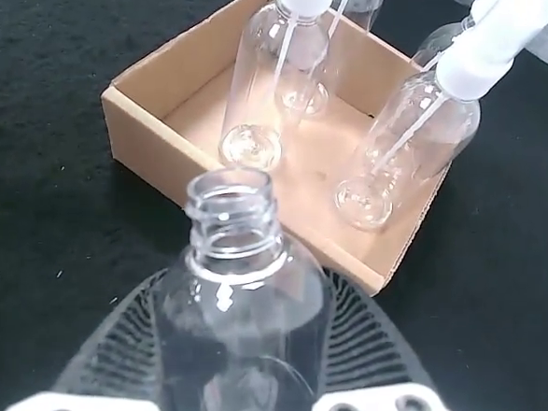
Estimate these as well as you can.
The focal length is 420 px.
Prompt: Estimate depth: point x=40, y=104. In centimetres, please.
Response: 23.7 cm.

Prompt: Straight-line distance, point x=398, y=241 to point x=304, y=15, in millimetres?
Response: 110 mm.

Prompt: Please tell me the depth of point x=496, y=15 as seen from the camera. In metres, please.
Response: 0.149 m.

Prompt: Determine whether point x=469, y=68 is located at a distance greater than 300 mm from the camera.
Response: No.

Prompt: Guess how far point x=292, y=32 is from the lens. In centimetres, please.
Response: 17.3 cm.

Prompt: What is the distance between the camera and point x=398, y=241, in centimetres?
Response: 20.5 cm.

